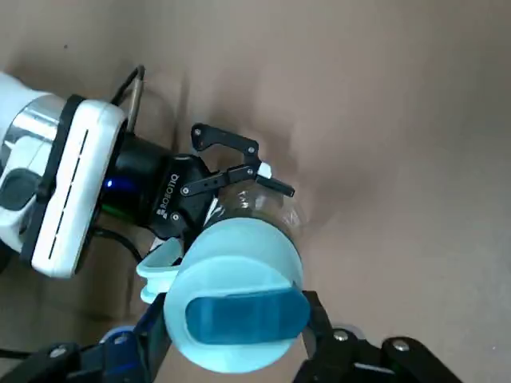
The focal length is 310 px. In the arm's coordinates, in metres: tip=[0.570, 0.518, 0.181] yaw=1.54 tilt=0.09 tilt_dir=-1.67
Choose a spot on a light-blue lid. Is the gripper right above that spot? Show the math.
Light-blue lid: at (238, 306)
Where the gripper would land: (239, 301)
Error right in the picture: about 0.005 m
Error up in the picture: about 0.013 m
Picture right, in the arm's axes = (cos(yaw), sin(yaw)) = (cos(1.54), sin(1.54)) = (0.031, 1.000)
Picture up, in the arm's axes = (-sin(yaw), cos(yaw)) = (-1.000, 0.031)
Move = error right * picture right + error up * picture up = 0.005 * (0.031, 1.000) + 0.013 * (-1.000, 0.031) = (-0.013, 0.005) m
New position = tip + move = (0.570, 0.518) + (-0.013, 0.005) = (0.557, 0.523) m
Distance to move = sqrt((-0.013)^2 + 0.005^2) = 0.014 m
Lined up (within 0.02 m)? 0.014 < 0.02, so yes
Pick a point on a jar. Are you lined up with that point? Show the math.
Jar: at (267, 203)
Where the gripper would land: (239, 301)
Error right in the picture: about 0.009 m
Error up in the picture: about 0.035 m
Picture right, in the arm's axes = (cos(yaw), sin(yaw)) = (cos(1.54), sin(1.54)) = (0.031, 1.000)
Picture up, in the arm's axes = (-sin(yaw), cos(yaw)) = (-1.000, 0.031)
Move = error right * picture right + error up * picture up = 0.009 * (0.031, 1.000) + 0.035 * (-1.000, 0.031) = (-0.035, 0.010) m
New position = tip + move = (0.570, 0.518) + (-0.035, 0.010) = (0.535, 0.528) m
Distance to move = sqrt((-0.035)^2 + 0.010^2) = 0.036 m
Lined up (within 0.02 m)? 0.036 >= 0.02, so no
